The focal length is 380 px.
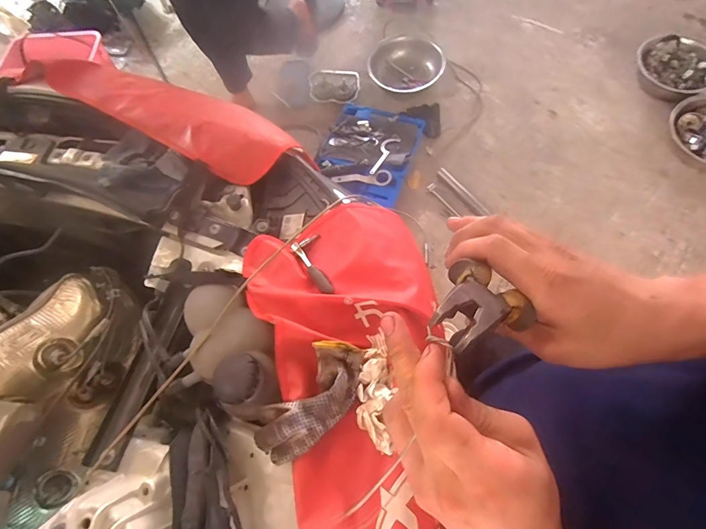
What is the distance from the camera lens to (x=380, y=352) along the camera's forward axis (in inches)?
20.63

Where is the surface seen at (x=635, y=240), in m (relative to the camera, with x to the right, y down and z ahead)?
(1.181, -0.100, 1.583)

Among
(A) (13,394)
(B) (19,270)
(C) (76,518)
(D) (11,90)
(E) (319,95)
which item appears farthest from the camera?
(E) (319,95)

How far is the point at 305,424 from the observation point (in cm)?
46.7

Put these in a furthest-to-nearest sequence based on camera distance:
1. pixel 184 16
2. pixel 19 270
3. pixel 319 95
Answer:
pixel 319 95, pixel 184 16, pixel 19 270

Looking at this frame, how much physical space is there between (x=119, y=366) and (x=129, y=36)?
230.2 centimetres

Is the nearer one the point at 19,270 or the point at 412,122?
the point at 19,270

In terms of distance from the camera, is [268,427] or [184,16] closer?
[268,427]

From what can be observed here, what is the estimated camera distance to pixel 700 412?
252 millimetres

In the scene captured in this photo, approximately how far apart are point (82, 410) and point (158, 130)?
0.520 m

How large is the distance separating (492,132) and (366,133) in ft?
2.084

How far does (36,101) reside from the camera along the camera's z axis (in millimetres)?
791

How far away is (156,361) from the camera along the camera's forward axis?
571 millimetres

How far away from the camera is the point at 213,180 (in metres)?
0.724

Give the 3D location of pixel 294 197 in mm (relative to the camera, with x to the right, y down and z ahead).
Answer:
(-112, -130, 730)

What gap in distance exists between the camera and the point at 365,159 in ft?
5.507

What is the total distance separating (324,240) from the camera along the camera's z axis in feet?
2.124

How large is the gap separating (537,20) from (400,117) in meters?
1.133

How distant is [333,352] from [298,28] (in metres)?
1.591

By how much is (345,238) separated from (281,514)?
403 millimetres

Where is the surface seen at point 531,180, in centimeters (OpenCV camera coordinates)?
(79.0, -37.0, 167.7)

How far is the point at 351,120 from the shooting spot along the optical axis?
1.794 metres
